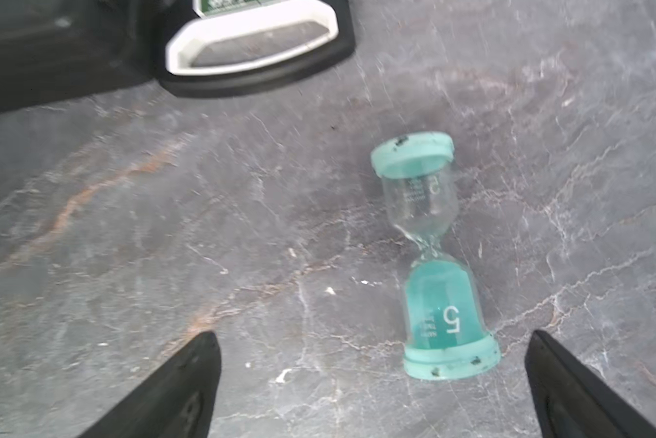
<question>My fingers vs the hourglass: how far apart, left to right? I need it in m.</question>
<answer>right by 0.026</answer>
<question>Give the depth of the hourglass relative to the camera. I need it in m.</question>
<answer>0.158</answer>
